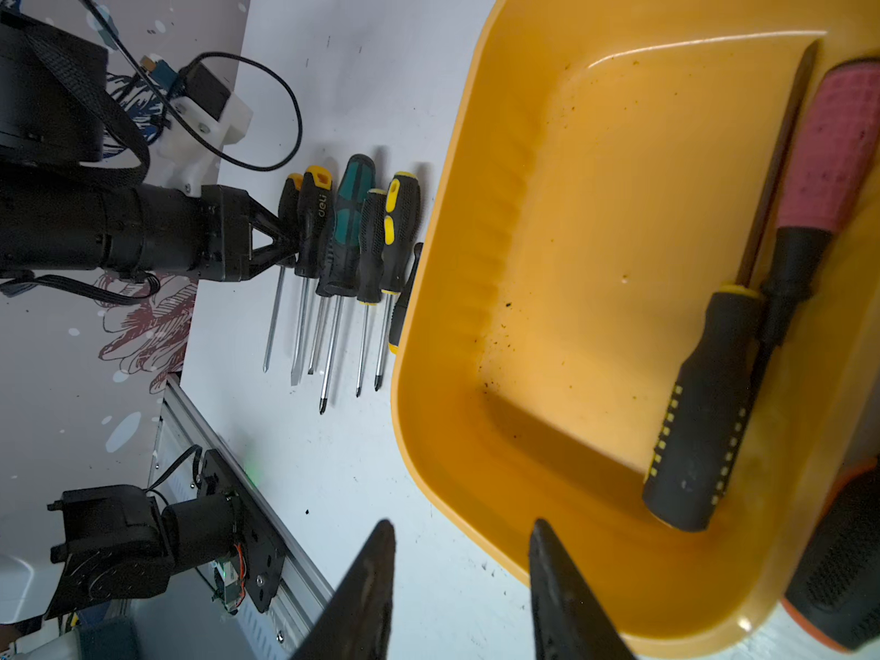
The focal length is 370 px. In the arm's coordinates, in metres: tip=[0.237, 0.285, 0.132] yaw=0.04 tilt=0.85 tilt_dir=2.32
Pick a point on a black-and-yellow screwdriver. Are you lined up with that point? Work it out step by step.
Black-and-yellow screwdriver: pixel (698, 427)
Going straight down, the gripper lands at: (595, 462)
Offset right in the image ≈ 0.047 m
Offset up in the image ≈ 0.021 m
Image right, in the arm's axes = (cos(yaw), sin(yaw)) = (cos(0.04), sin(0.04)) = (0.999, 0.040)
Image up, in the arm's axes = (-sin(yaw), cos(yaw)) = (-0.040, 0.999)
Move = offset right × image right + offset up × image up = 0.047 × (0.999, 0.040) + 0.021 × (-0.040, 0.999) = (0.046, 0.023) m
New position = tip + move = (0.237, 0.285) + (0.046, 0.023) = (0.283, 0.308) m
Distance to move = √(0.046² + 0.023²) = 0.051 m
Lined up (within 0.02 m)? 0.051 ≥ 0.02, so no
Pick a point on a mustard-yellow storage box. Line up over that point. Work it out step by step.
Mustard-yellow storage box: pixel (585, 229)
Going straight down, the gripper lands at: (595, 462)
Offset right in the image ≈ 0.001 m
Offset up in the image ≈ 0.114 m
Image right, in the arm's axes = (cos(yaw), sin(yaw)) = (cos(0.04), sin(0.04)) = (0.999, 0.040)
Image up, in the arm's axes = (-sin(yaw), cos(yaw)) = (-0.040, 0.999)
Move = offset right × image right + offset up × image up = 0.001 × (0.999, 0.040) + 0.114 × (-0.040, 0.999) = (-0.004, 0.114) m
New position = tip + move = (0.237, 0.285) + (-0.004, 0.114) = (0.233, 0.399) m
Distance to move = √((-0.004)² + 0.114²) = 0.114 m
Lined up to begin with (within 0.02 m)? 0.114 ≥ 0.02, so no
